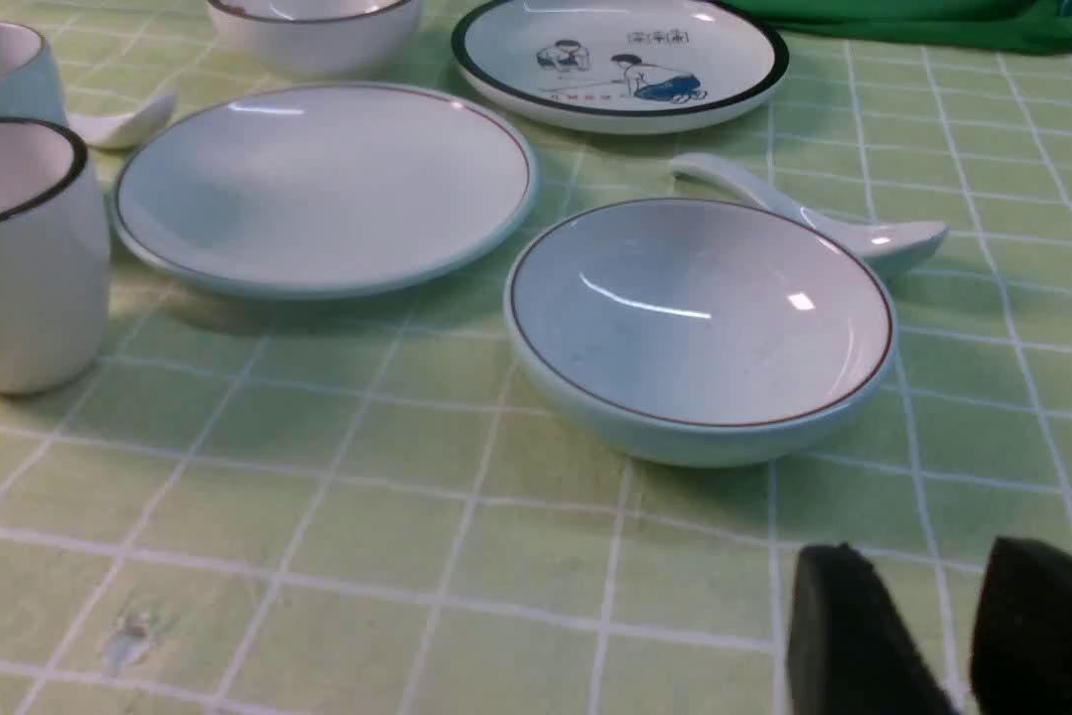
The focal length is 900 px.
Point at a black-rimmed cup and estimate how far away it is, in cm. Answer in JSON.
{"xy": [11, 247], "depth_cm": 26.4}
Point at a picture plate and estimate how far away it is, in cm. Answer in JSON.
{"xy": [617, 59], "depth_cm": 53.7}
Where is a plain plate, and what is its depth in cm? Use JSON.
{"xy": [326, 190], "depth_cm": 41.5}
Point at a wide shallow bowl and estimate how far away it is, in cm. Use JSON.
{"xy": [698, 318], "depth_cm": 35.5}
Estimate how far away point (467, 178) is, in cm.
42.1
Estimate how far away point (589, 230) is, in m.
0.334
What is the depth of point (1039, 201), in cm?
44.1
